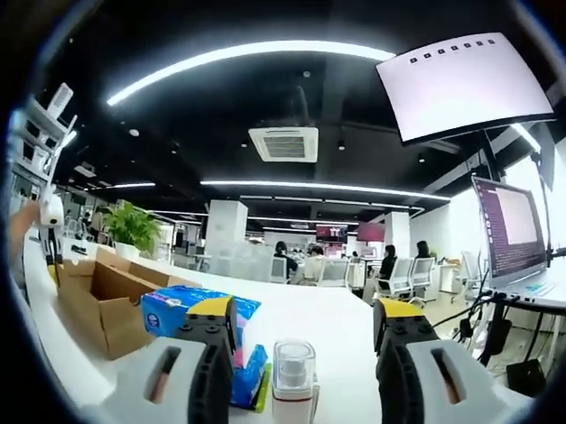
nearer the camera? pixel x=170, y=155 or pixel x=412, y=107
pixel x=412, y=107

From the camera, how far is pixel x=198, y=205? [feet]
approx. 17.6 ft

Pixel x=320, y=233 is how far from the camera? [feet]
approx. 12.0 ft

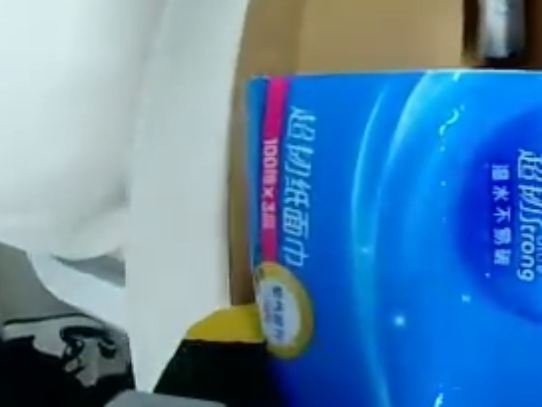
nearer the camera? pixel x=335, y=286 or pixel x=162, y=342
pixel x=335, y=286

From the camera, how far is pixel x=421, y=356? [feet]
approx. 0.2 ft

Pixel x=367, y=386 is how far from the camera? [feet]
approx. 0.2 ft

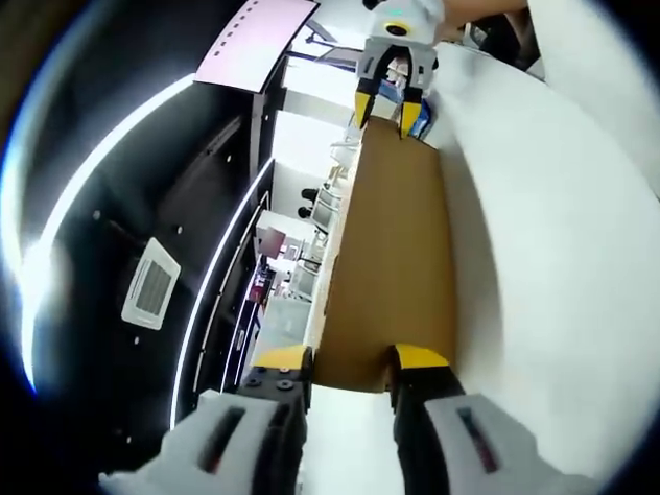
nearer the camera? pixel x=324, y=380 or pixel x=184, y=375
pixel x=324, y=380

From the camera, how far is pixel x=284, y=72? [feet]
approx. 11.6 ft

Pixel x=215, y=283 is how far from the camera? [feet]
approx. 15.0 ft

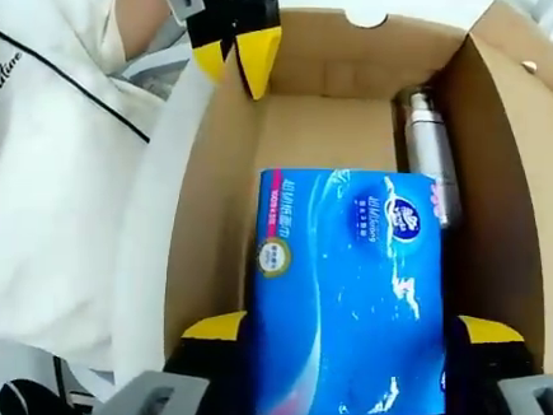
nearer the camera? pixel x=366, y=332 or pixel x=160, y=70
pixel x=366, y=332

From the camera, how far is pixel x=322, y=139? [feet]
approx. 0.7 ft

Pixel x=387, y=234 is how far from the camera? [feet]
approx. 0.4 ft

